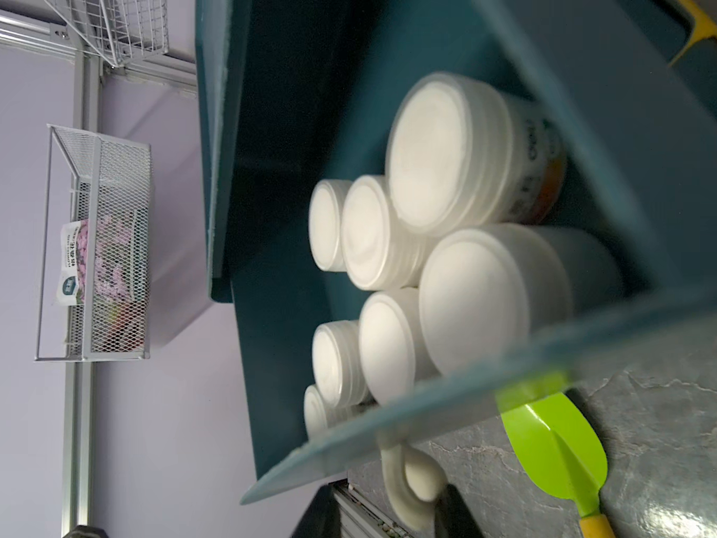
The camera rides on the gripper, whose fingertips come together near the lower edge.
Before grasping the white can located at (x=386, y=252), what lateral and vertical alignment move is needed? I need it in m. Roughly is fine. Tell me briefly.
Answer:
I'd say 0.00m right and 0.05m up.
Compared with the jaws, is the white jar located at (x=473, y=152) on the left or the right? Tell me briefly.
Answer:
My answer: right.
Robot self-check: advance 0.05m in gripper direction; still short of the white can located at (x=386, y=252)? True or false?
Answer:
false
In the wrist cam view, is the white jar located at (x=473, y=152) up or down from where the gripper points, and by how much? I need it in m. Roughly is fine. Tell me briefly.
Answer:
Should be 0.08m up.
